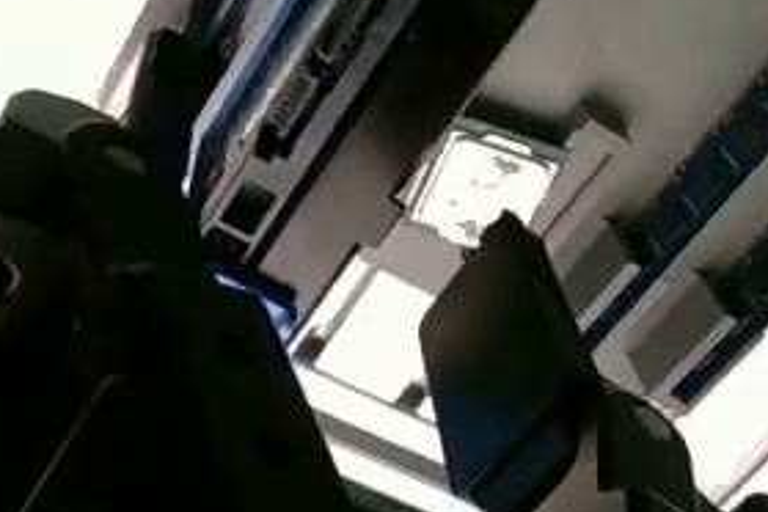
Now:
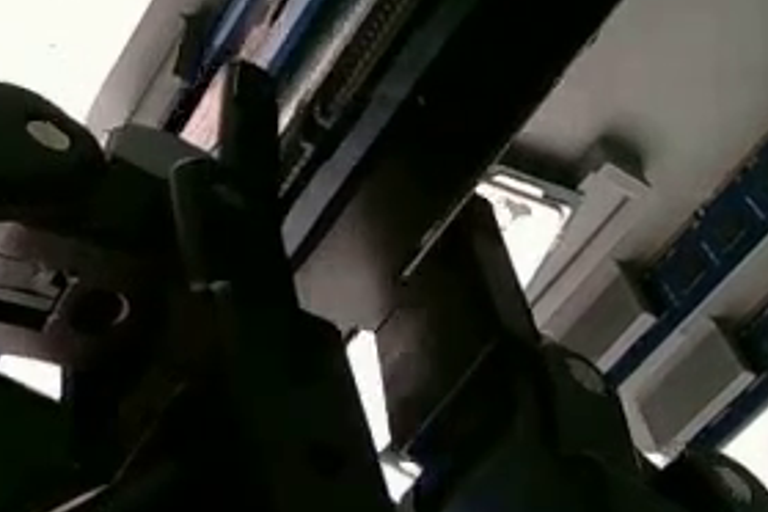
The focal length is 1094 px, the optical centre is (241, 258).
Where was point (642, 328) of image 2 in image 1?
[628, 278]
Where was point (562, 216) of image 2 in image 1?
[550, 172]
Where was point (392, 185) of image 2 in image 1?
moved
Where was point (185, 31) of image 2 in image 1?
[192, 6]
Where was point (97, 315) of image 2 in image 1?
moved
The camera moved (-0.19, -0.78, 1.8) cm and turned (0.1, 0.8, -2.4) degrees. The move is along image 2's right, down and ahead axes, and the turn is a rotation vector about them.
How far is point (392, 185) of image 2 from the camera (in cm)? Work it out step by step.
In image 1: it moved, so can't triangulate
Depth by eye ≈ 13.3 cm
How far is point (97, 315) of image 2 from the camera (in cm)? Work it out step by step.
In image 1: it moved, so can't triangulate
Depth by eye ≈ 11.2 cm
